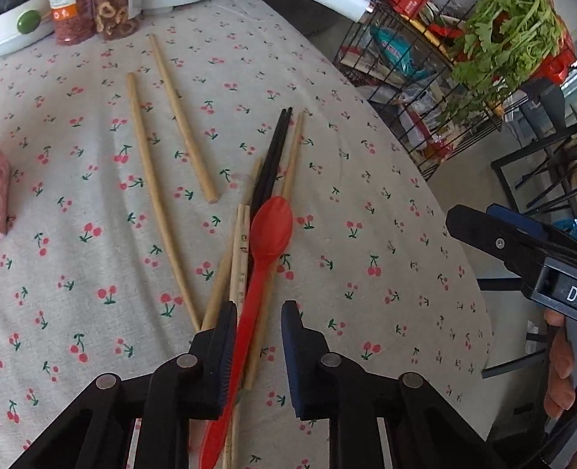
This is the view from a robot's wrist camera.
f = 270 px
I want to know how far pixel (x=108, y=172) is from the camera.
0.162 m
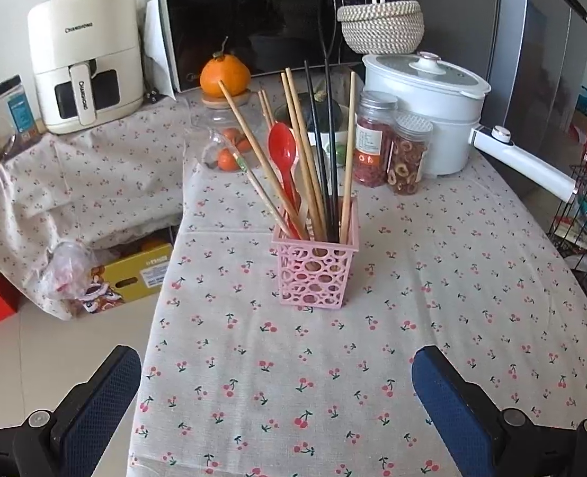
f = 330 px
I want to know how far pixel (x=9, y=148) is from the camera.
0.447 m
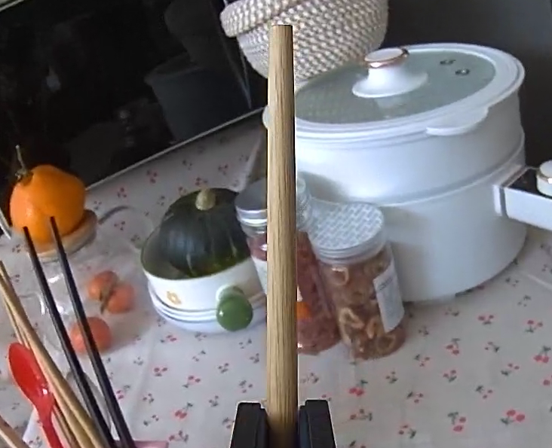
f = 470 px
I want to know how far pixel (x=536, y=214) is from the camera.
0.410 m
